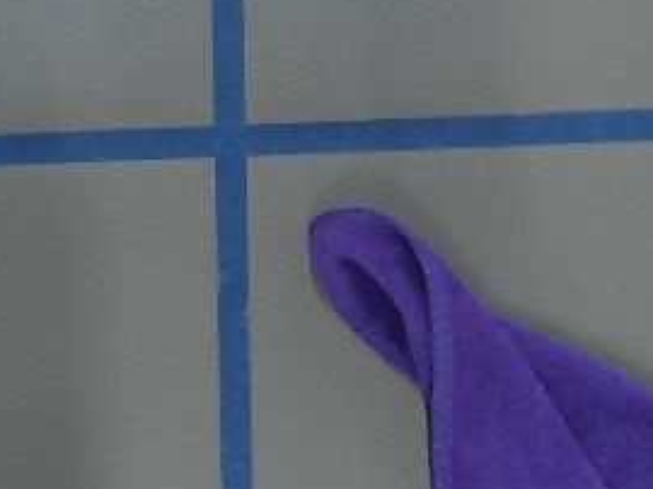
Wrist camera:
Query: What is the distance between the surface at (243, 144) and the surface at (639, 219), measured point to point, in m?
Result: 0.125
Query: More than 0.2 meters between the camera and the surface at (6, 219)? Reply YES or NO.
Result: YES.
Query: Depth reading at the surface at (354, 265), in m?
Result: 0.343
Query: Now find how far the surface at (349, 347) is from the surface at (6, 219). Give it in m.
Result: 0.116
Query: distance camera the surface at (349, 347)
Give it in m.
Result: 0.353
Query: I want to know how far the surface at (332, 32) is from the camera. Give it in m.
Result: 0.360
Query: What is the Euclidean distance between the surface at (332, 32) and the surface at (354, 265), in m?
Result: 0.075
